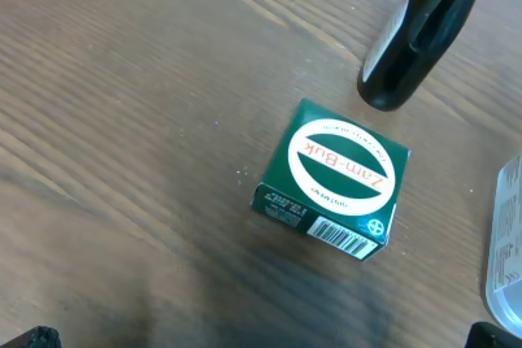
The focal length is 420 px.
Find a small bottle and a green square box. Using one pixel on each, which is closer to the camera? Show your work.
Small bottle: pixel (420, 34), depth ≈ 22.0 cm
Green square box: pixel (326, 191), depth ≈ 19.8 cm
Depths: 19.8 < 22.0
Answer: green square box
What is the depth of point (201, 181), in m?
0.215
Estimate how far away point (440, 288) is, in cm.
21.6
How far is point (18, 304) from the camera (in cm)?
16.9
